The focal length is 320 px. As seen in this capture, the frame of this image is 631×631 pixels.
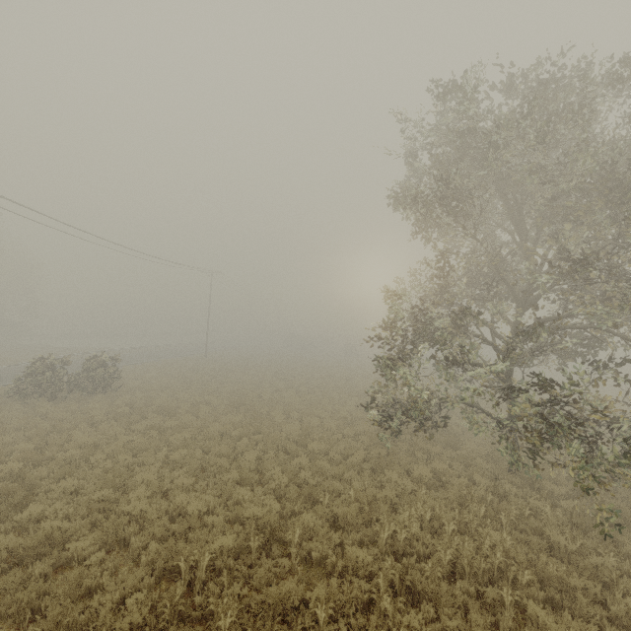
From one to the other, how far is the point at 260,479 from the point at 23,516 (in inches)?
248

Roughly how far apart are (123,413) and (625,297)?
66.7ft

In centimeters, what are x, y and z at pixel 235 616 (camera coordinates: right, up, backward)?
(-139, -521, -546)

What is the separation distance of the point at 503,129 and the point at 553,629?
11389 mm

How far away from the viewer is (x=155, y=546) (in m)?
7.10

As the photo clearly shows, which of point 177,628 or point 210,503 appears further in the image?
point 210,503

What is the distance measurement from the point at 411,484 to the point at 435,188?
30.6 feet

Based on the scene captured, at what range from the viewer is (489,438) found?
15859 mm

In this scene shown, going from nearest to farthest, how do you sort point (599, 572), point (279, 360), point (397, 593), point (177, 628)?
1. point (177, 628)
2. point (397, 593)
3. point (599, 572)
4. point (279, 360)

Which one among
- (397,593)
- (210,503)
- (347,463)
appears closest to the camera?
(397,593)

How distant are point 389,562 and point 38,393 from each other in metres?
21.7

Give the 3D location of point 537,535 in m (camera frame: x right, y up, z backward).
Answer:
(6.00, -5.95, -8.52)

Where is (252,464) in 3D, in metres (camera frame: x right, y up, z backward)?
(-2.18, -5.21, -11.00)

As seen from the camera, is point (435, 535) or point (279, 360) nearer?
point (435, 535)

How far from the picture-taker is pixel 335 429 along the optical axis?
15.7m

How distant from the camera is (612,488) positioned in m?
11.0

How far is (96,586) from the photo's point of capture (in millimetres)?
6215

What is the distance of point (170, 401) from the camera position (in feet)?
63.2

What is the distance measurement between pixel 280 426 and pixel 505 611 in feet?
37.4

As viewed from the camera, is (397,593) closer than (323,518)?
Yes

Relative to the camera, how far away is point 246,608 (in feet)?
19.1

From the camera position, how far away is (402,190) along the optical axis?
1264 cm

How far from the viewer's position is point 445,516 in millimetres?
8641
